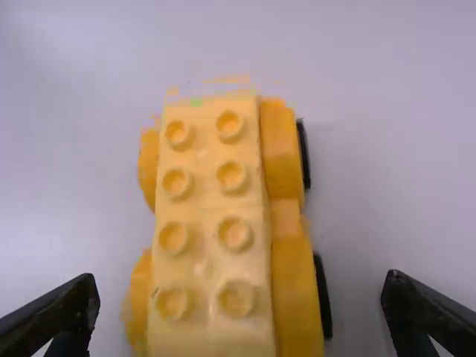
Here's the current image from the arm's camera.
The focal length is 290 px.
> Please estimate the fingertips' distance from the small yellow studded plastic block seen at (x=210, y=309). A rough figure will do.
1in
